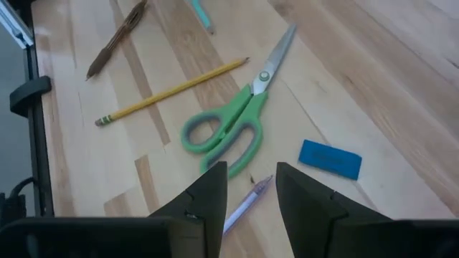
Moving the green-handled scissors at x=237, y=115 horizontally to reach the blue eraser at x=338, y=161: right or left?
right
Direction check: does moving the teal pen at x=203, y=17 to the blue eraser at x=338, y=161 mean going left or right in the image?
right
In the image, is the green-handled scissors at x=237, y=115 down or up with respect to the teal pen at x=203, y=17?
down
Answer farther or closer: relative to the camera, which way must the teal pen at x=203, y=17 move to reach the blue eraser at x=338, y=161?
closer
